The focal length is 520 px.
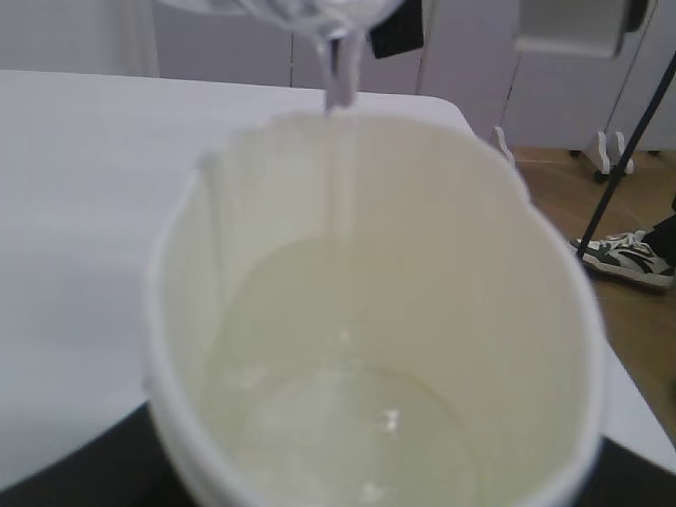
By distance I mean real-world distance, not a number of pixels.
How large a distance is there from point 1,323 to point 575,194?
6.289 feet

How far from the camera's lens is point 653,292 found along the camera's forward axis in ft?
4.663

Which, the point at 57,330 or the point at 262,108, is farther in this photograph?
the point at 262,108

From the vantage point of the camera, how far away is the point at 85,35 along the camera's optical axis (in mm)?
1064

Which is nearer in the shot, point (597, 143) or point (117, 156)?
point (117, 156)

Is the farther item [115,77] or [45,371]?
[115,77]

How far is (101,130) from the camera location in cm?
37.7

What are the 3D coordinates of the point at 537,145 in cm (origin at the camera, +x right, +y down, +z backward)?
(76.7, -35.1, -201.5)

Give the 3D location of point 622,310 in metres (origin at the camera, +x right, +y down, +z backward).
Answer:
(0.734, 0.190, -1.352)

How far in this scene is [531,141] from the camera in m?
2.002

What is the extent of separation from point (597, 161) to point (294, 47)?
1231 mm

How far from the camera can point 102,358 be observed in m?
0.213

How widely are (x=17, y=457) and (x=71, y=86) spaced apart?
1.152 ft

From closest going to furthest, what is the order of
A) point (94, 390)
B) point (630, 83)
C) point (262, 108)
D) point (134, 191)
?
point (94, 390) < point (134, 191) < point (262, 108) < point (630, 83)

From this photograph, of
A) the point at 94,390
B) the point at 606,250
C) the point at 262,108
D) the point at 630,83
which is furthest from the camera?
the point at 630,83

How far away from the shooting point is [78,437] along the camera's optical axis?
0.184 meters

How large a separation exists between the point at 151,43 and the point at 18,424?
4.620 feet

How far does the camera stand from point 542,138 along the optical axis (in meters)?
2.004

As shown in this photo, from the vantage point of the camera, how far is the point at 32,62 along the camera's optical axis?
89.6 centimetres

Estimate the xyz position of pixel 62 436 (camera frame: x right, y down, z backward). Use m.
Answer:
(-0.096, 0.070, -0.184)

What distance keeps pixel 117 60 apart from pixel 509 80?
1.275 m

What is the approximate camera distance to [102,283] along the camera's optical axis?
9.77 inches

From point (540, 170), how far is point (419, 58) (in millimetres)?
655
